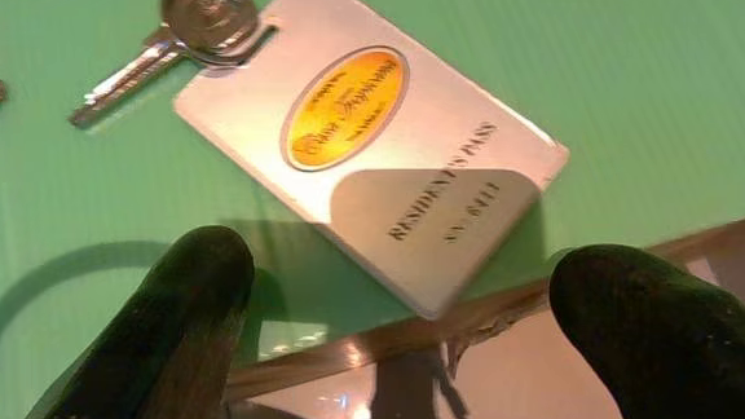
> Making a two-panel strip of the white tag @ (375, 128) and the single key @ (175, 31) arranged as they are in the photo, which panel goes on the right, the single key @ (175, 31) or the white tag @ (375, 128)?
The white tag
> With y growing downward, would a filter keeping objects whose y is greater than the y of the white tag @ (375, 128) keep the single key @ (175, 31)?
No
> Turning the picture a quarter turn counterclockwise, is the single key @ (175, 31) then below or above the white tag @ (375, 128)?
Below
